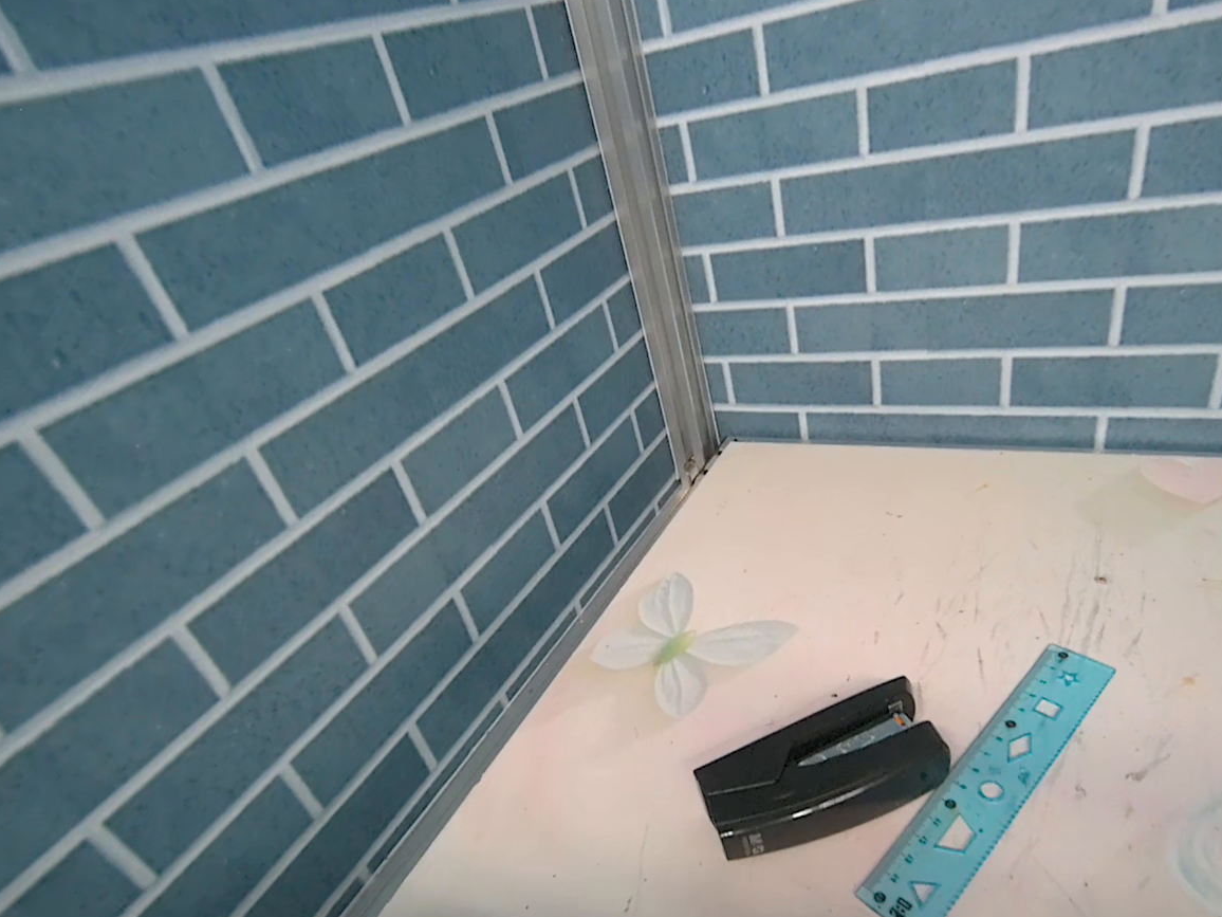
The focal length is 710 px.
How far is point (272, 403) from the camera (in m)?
0.324
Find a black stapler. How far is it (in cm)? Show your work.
Location: (818, 775)
Endpoints: (713, 825), (932, 725)
Apparent size = sqrt((932 - 713)^2 + (825 - 725)^2) = 241 px
Actual size ≈ 9.8 cm
Distance = focal length * actual size / apparent size = 710 * 9.8 / 241 = 28.9 cm
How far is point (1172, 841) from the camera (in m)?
0.266
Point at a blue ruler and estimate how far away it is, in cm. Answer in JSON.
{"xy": [985, 798], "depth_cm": 29.3}
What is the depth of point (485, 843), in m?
0.324
